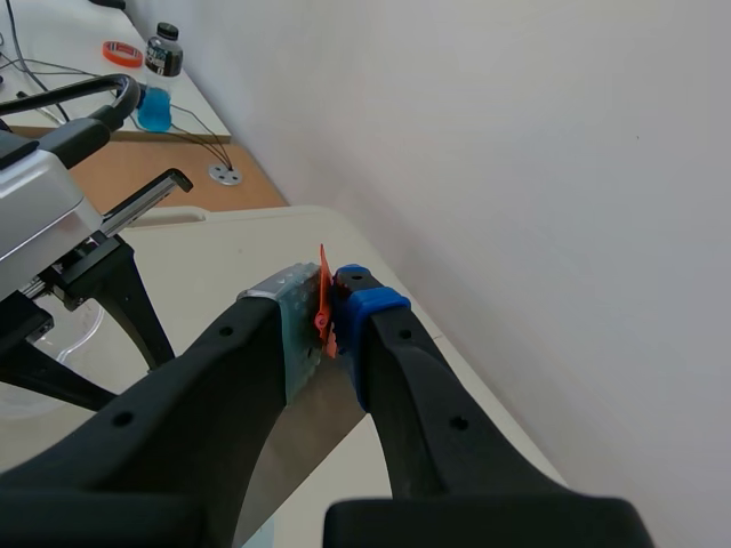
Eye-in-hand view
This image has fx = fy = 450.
(1) Where along the depth axis is the bottle near (x=155, y=93), counting from the camera, in inches?
Solution: 37.1
(2) Where along the depth axis is the spot at (x=668, y=407), counting from the camera, in inches?
Solution: 21.3
(3) Where along the depth axis is the spot at (x=643, y=401), counting from the camera, in inches?
Solution: 22.1
